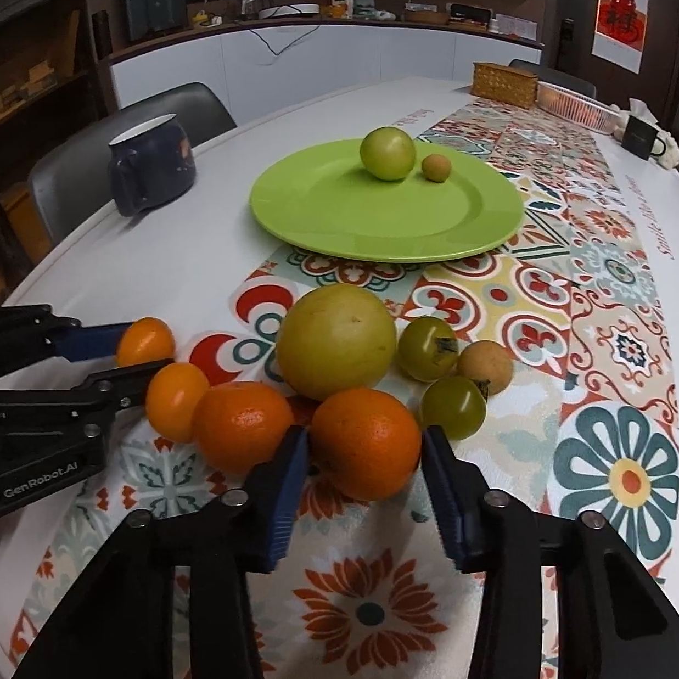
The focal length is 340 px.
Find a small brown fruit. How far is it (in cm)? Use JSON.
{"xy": [436, 167], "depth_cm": 26.6}
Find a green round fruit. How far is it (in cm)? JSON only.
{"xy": [388, 152], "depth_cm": 25.0}
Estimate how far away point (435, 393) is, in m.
0.129
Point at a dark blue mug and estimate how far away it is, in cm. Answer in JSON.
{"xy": [152, 166], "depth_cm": 24.6}
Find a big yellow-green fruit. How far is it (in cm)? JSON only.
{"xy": [337, 342], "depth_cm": 12.1}
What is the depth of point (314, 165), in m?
0.285
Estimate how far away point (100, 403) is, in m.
0.103
